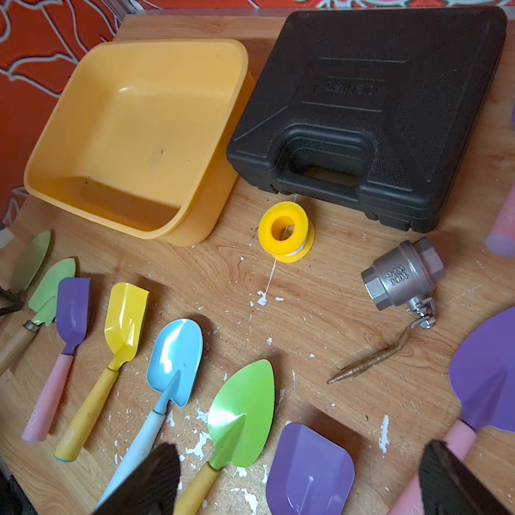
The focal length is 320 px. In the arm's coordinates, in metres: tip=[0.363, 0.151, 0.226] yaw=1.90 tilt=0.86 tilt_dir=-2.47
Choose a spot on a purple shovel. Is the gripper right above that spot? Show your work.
Purple shovel: pixel (311, 475)
Spot straight below the gripper: (389, 419)
Offset right in the image ≈ -0.070 m
Offset up in the image ≈ -0.045 m
Image right, in the arm's axes = (cos(yaw), sin(yaw)) = (cos(1.90), sin(1.90)) = (-0.323, 0.946)
Image up, in the arm's axes = (-sin(yaw), cos(yaw)) = (-0.946, -0.323)
Move = offset right × image right + offset up × image up = -0.070 × (-0.323, 0.946) + (-0.045) × (-0.946, -0.323) = (0.065, -0.052) m
Goal = tip + move = (0.363, 0.151) + (0.065, -0.052) = (0.428, 0.099) m
Length of the move = √(0.065² + (-0.052)²) = 0.083 m
Lined up (within 0.02 m)? 0.083 ≥ 0.02, so no
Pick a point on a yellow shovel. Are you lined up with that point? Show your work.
Yellow shovel: pixel (127, 297)
Spot straight below the gripper: (389, 419)
Offset right in the image ≈ -0.315 m
Offset up in the image ≈ 0.127 m
Image right, in the arm's axes = (cos(yaw), sin(yaw)) = (cos(1.90), sin(1.90)) = (-0.323, 0.946)
Image up, in the arm's axes = (-sin(yaw), cos(yaw)) = (-0.946, -0.323)
Move = offset right × image right + offset up × image up = -0.315 × (-0.323, 0.946) + 0.127 × (-0.946, -0.323) = (-0.018, -0.339) m
Goal = tip + move = (0.363, 0.151) + (-0.018, -0.339) = (0.345, -0.188) m
Length of the move = √((-0.018)² + (-0.339)²) = 0.339 m
Lined up (within 0.02 m)? 0.339 ≥ 0.02, so no
